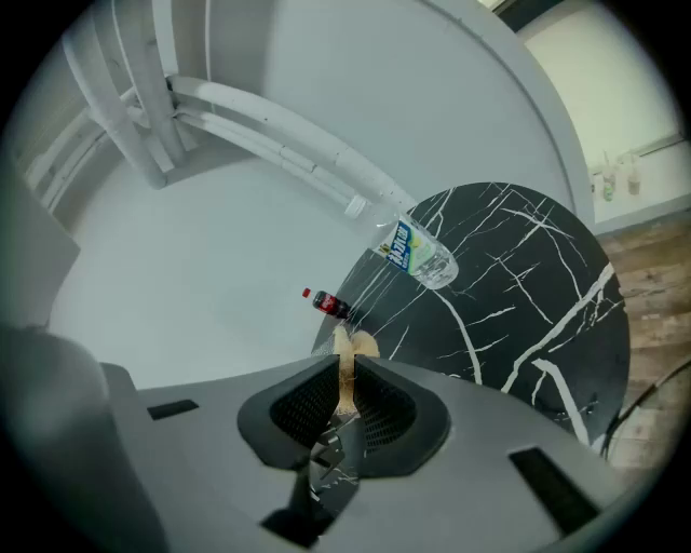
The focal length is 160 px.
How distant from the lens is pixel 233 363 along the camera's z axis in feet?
2.170

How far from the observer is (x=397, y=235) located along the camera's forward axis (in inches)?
7.83

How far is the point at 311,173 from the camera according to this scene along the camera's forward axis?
23.62 inches

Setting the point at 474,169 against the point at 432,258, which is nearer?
the point at 432,258

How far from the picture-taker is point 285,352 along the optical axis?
771 mm

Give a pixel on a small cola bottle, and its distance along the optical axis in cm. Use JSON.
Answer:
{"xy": [327, 305], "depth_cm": 49.0}

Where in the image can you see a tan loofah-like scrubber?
(347, 363)

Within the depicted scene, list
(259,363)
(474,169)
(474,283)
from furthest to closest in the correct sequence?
(259,363), (474,169), (474,283)

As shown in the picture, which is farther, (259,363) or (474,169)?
(259,363)

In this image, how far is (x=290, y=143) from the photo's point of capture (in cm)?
50.4

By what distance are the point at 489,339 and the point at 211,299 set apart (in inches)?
38.85

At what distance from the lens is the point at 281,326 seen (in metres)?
0.785

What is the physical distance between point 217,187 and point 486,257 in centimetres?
120.9

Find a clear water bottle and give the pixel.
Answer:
[416, 254]

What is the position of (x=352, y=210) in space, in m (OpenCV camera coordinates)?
(0.008, -0.085, 0.204)

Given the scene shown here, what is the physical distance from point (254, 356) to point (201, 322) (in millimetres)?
317

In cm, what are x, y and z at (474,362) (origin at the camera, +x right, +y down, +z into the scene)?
(14.8, 10.1, 14.8)

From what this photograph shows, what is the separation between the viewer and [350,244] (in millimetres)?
1012

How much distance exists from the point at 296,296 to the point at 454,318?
0.762 m

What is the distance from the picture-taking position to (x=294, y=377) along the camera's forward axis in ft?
0.233
